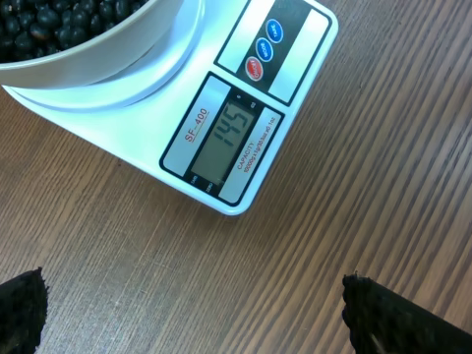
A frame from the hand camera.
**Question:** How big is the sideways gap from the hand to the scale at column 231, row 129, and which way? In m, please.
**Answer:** Should be 0.02 meters right.

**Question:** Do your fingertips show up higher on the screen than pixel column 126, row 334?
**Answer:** Yes.

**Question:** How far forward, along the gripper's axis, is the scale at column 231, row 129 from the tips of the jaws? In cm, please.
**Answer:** Something like 12 centimeters.

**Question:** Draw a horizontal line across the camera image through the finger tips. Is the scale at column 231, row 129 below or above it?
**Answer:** In the camera image, the scale at column 231, row 129 is above the finger tips.

